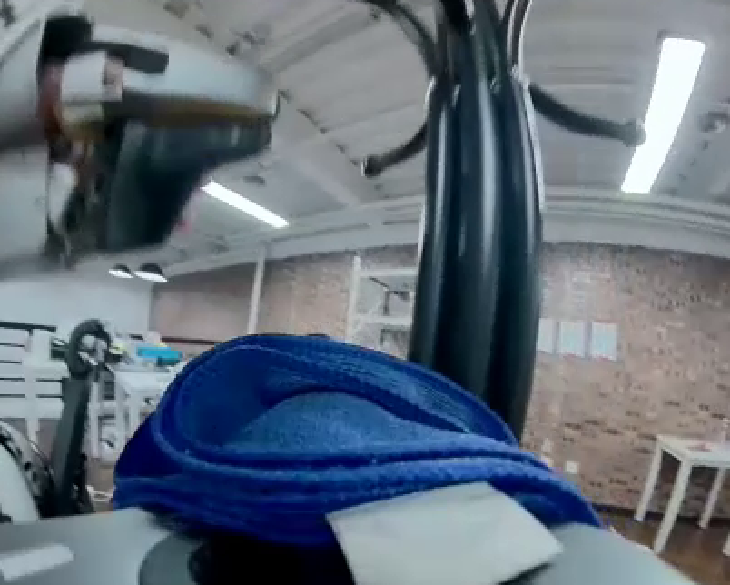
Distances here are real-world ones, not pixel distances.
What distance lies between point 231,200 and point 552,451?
3.398m

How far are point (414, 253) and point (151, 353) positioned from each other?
2683mm

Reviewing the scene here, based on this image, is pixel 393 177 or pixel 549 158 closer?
pixel 549 158

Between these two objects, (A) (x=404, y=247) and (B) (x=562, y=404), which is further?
(A) (x=404, y=247)

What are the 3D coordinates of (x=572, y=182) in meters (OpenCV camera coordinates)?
(1.807, -1.017, 2.111)

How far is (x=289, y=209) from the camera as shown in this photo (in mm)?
3538

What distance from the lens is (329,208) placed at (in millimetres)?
3406

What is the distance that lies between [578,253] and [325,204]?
8.741 ft

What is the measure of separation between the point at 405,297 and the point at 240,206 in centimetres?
177.5

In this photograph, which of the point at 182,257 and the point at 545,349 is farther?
the point at 182,257

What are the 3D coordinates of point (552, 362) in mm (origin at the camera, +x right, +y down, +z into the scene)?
(1514, 503, 1941)

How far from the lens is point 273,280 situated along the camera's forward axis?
3791 millimetres

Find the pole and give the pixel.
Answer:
(480,249)

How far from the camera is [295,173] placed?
2.720 meters

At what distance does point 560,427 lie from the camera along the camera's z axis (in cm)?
176.8

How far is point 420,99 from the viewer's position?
1727mm

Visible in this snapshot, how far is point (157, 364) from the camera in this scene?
6.540 feet

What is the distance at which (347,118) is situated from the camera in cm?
198.7

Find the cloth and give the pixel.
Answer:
(307, 433)
